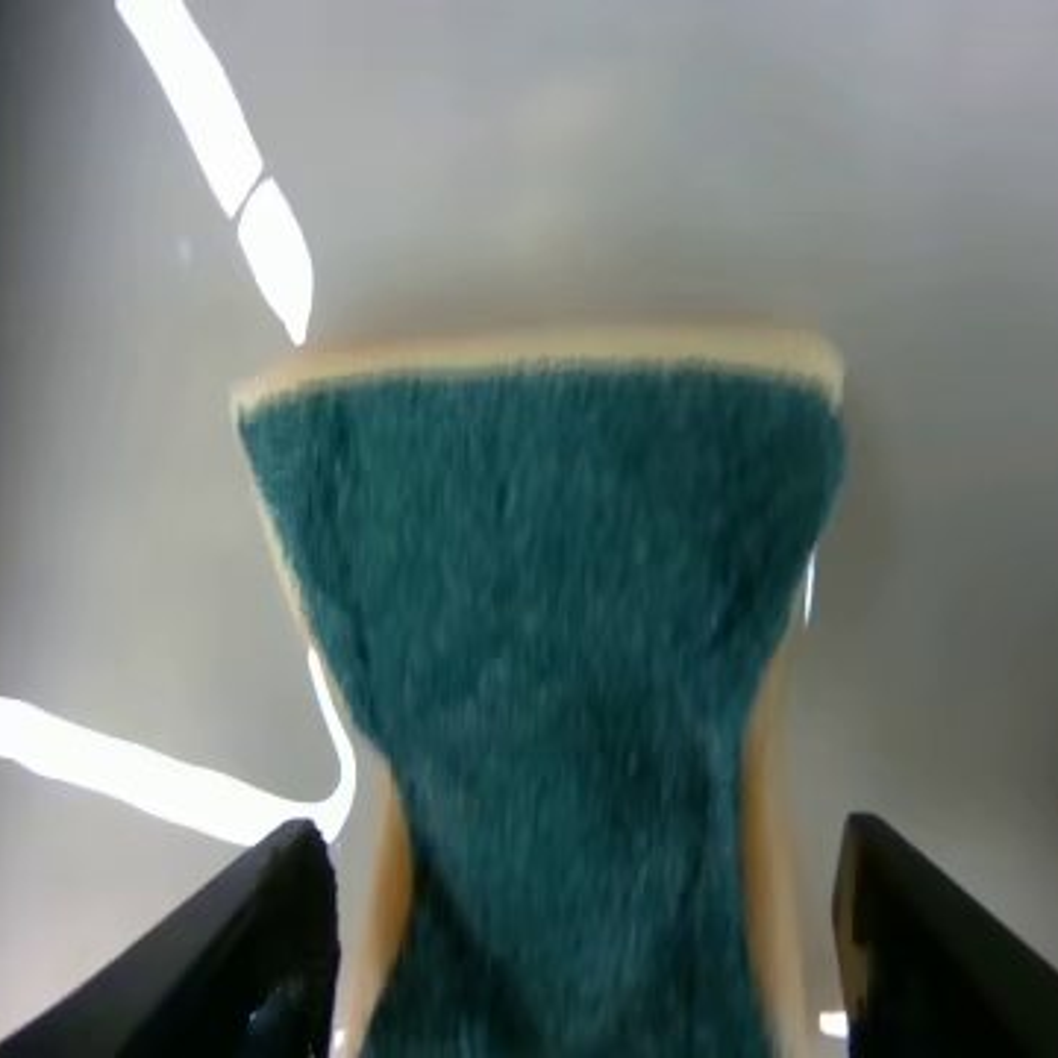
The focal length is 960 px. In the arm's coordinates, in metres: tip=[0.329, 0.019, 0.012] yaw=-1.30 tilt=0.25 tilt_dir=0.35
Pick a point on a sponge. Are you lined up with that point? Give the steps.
Sponge: at (548, 495)
Where the gripper would land: (576, 868)
Gap right in the image ≈ -0.003 m
Gap up in the image ≈ 0.038 m
Image right, in the arm's axes = (cos(yaw), sin(yaw)) = (cos(-1.30), sin(-1.30)) = (0.267, -0.964)
Image up, in the arm's axes = (-sin(yaw), cos(yaw)) = (0.964, 0.267)
Move = gap right * image right + gap up * image up = -0.003 * (0.267, -0.964) + 0.038 * (0.964, 0.267) = (0.036, 0.013) m
Target = tip + move = (0.329, 0.019) + (0.036, 0.013) = (0.365, 0.032) m
Distance to move = sqrt(0.036^2 + 0.013^2) = 0.038 m
Lined up (within 0.02 m)? 0.038 >= 0.02, so no
